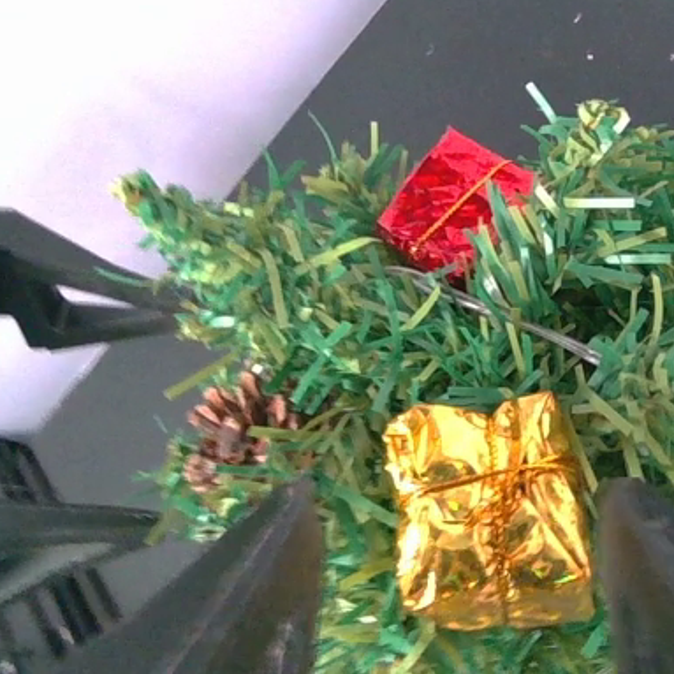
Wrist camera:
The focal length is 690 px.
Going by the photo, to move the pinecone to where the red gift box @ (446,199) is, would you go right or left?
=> right
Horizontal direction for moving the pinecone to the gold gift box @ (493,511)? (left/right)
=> right
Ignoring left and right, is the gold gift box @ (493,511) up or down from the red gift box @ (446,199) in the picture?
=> down
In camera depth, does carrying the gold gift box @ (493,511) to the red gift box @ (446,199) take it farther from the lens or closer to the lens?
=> farther
